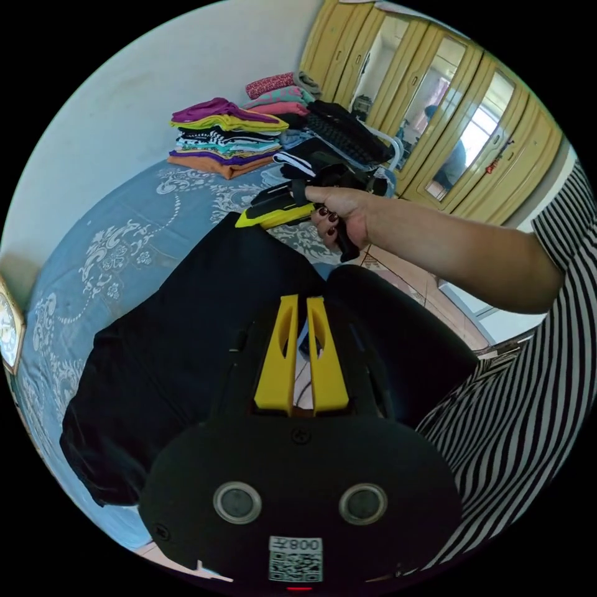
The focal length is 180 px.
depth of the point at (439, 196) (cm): 95.8
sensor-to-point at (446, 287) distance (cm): 140.4
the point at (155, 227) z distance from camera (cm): 40.6
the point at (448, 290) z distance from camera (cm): 142.1
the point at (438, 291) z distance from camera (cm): 148.5
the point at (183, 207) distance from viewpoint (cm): 45.7
